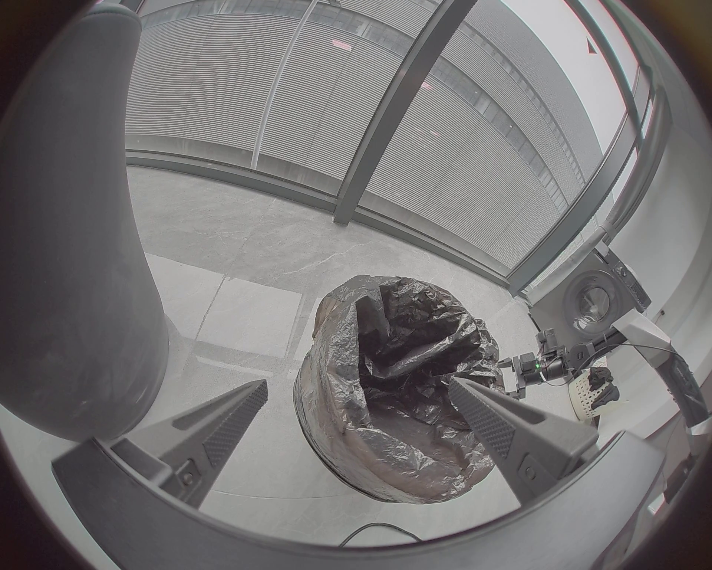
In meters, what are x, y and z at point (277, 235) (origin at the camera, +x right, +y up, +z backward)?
(-0.249, 0.157, -0.569)

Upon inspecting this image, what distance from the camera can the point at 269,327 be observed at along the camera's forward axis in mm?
371

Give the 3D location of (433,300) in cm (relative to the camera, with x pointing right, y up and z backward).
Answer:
(10.6, -2.0, -25.1)

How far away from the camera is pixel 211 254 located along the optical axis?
1.357 feet

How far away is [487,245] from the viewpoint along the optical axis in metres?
1.115

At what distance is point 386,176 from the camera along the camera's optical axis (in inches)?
31.24

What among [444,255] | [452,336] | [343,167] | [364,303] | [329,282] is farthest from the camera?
[444,255]

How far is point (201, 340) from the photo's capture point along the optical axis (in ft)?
0.938

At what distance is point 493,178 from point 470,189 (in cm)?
15.0

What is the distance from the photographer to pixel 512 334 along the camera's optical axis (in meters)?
0.849

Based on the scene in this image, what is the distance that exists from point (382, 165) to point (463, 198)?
470mm

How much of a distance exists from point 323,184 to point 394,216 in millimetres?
392

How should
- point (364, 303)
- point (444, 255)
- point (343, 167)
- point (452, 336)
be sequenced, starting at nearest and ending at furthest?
point (364, 303) → point (452, 336) → point (343, 167) → point (444, 255)

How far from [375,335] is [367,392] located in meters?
0.098

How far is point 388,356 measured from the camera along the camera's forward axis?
0.262 metres

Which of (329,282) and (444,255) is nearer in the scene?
(329,282)

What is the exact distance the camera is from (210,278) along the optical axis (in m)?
0.374

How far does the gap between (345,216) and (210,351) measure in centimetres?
67.6

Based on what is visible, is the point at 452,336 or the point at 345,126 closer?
the point at 452,336

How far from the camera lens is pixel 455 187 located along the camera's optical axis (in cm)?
83.6

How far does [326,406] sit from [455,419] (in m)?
0.178

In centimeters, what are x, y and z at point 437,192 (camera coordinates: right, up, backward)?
(40.2, 46.5, -85.4)
